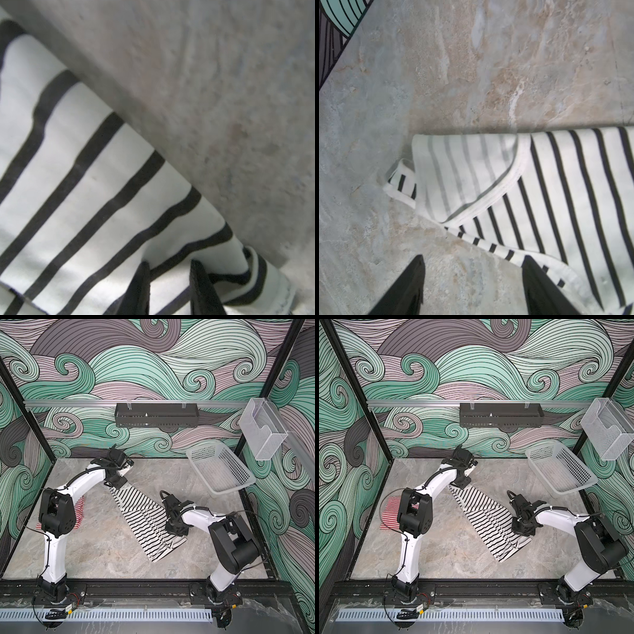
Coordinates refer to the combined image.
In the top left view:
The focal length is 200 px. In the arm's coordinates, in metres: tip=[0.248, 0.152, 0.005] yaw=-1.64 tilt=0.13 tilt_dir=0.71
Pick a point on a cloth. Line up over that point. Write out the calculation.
Cloth: pixel (29, 184)
Where the gripper would land: (166, 273)
Error right in the picture ≈ -0.052 m
Error up in the picture ≈ 0.044 m
Picture right, in the arm's axes = (cos(yaw), sin(yaw)) = (cos(-1.64), sin(-1.64)) = (-0.069, -0.998)
Picture up, in the arm's axes = (-sin(yaw), cos(yaw)) = (0.998, -0.069)
Move = error right × picture right + error up × picture up = -0.052 × (-0.069, -0.998) + 0.044 × (0.998, -0.069) = (0.048, 0.049) m
New position = tip + move = (0.248, 0.152) + (0.048, 0.049) = (0.296, 0.201) m
Length of the move = √(0.048² + 0.049²) = 0.069 m
Lined up already (within 0.02 m)? 0.069 ≥ 0.02, so no
